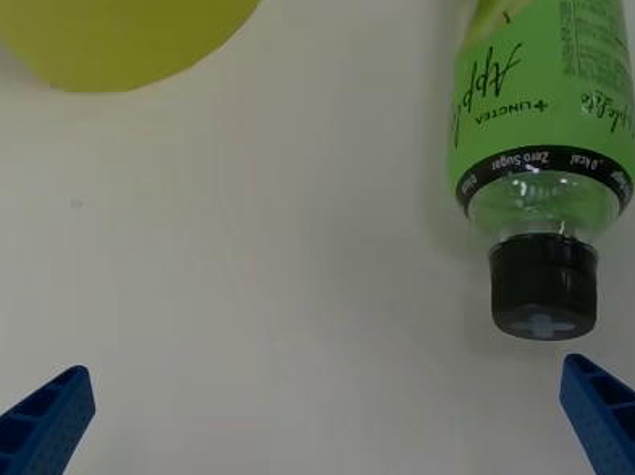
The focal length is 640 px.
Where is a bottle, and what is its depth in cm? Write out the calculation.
Pixel: (543, 118)
Endpoints: (453, 92), (632, 92)
Apparent size = 632 - 453 = 179 px
Real size ≈ 5.8 cm
Distance from the camera = focal length × real size / apparent size = 640 × 5.8 / 179 = 20.7 cm
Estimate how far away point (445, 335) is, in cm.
22.3
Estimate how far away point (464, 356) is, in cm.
21.7
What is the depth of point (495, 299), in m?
0.190
